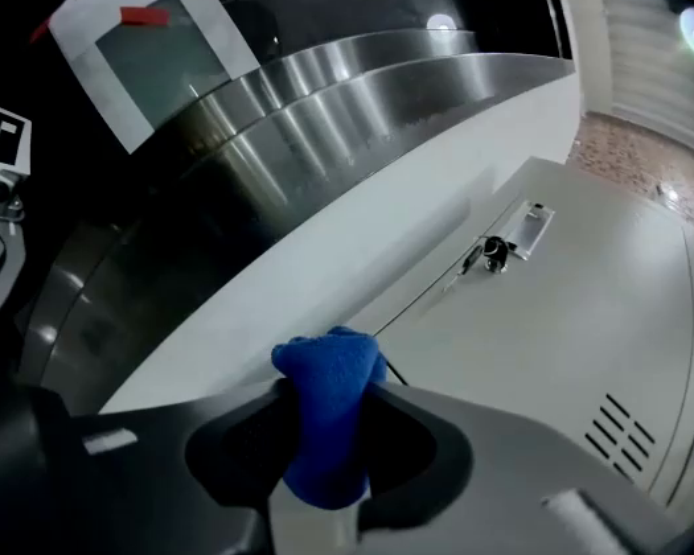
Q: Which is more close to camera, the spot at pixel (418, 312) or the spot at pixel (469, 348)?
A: The spot at pixel (469, 348)
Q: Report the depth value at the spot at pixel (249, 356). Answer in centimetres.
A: 21.4 cm
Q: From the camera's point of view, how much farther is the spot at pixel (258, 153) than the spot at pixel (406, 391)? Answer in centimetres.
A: 2.7 cm
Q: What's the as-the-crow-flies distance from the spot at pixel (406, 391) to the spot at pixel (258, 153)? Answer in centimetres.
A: 15.7 cm
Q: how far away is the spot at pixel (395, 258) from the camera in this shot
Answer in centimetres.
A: 27.0 cm
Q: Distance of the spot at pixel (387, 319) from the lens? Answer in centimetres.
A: 18.4 cm
